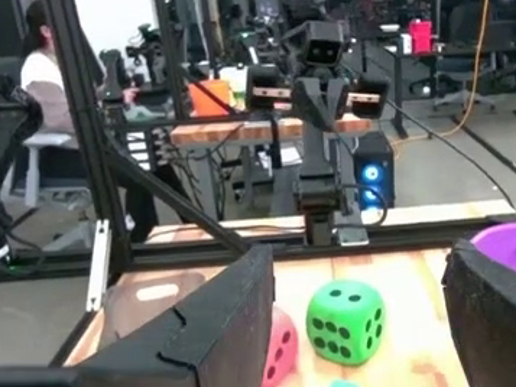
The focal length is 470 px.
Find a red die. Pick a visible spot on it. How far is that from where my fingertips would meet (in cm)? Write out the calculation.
Where the fingertips would meet: pixel (368, 270), depth: about 10.9 cm
Red die: pixel (282, 347), depth: about 56.0 cm
Forward = object depth - fingertip depth = 56.0 - 10.9 = 45.1 cm
Right of the fingertips: about -5.8 cm
Down from the fingertips: about 16.8 cm
Total distance = sqrt(forward^2 + right^2 + down^2) = sqrt(45.1^2 + (-5.8)^2 + 16.8^2) = 48.5 cm
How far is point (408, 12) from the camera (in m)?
4.200
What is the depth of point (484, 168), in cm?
328.1
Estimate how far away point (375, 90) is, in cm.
62.9
